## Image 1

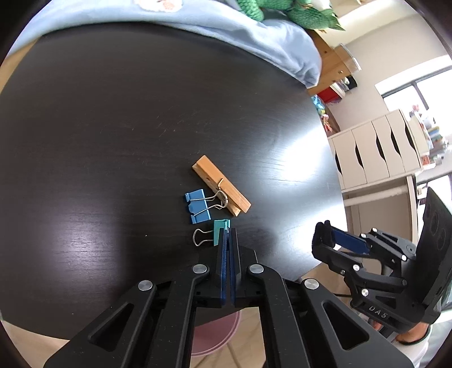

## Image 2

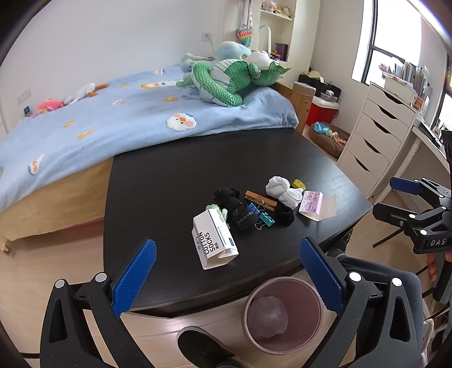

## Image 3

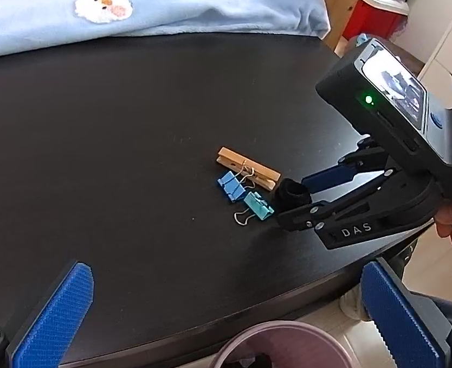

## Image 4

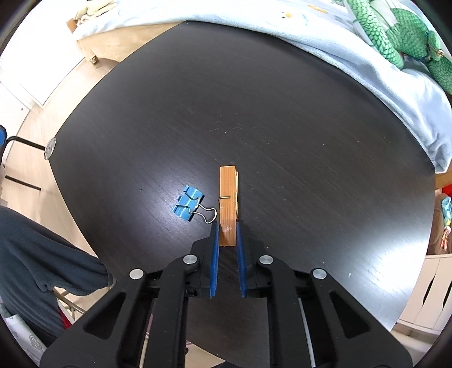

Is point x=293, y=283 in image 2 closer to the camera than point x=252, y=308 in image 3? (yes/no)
No.

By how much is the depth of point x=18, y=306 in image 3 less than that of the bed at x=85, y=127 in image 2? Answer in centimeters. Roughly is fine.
26

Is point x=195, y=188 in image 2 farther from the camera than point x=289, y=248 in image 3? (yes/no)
Yes.

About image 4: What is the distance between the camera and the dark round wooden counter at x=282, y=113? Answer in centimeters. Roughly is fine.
16

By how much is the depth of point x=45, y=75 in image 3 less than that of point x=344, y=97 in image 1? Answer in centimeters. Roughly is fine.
85

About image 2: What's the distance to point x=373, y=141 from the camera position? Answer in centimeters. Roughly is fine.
75

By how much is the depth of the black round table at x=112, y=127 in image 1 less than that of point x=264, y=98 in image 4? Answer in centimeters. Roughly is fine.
5

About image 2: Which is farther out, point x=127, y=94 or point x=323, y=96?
point x=323, y=96

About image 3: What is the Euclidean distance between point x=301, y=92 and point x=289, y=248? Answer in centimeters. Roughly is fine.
24

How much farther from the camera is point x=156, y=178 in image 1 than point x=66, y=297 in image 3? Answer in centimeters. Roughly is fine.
4

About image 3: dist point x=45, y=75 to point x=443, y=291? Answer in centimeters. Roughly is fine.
101

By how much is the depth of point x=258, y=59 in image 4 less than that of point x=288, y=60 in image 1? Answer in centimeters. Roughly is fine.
10

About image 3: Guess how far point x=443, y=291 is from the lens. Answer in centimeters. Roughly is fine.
75

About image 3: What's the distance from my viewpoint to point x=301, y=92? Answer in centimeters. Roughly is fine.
43

